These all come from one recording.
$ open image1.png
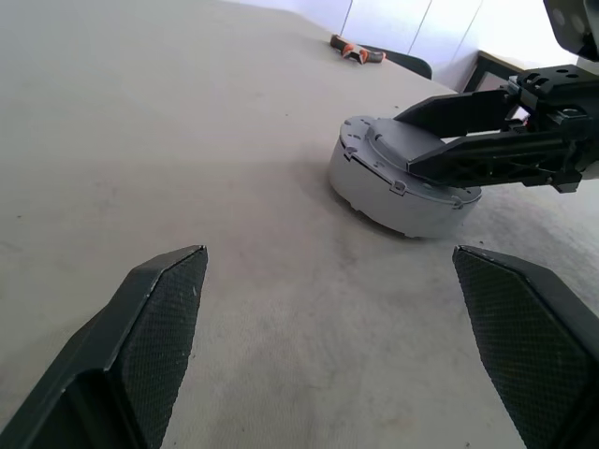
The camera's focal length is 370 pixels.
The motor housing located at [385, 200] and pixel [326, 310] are 0.074 m apart.
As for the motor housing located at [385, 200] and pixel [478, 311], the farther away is the motor housing located at [385, 200].
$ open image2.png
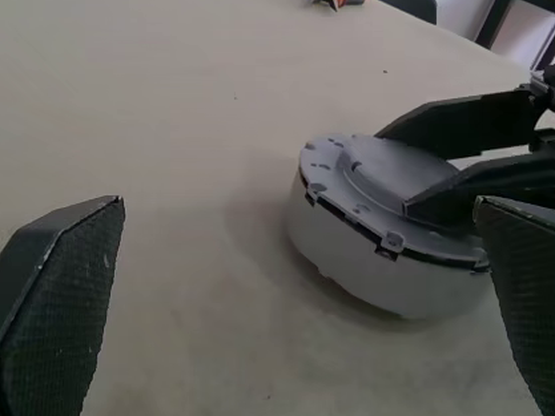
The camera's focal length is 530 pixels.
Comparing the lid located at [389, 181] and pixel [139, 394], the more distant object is the lid located at [389, 181].
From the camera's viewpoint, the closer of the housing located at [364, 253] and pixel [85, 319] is pixel [85, 319].
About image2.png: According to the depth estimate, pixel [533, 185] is 0.171 m from the camera.
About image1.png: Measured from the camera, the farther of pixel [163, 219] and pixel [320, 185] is pixel [320, 185].
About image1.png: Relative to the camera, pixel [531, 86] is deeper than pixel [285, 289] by 0.039 m.
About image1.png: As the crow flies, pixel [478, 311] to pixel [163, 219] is 0.137 m.
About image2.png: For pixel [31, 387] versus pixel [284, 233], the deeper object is pixel [284, 233].
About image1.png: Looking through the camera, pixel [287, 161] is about 0.249 m away.
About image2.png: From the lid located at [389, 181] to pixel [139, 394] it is 0.113 m.
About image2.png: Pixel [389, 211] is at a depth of 0.187 m.
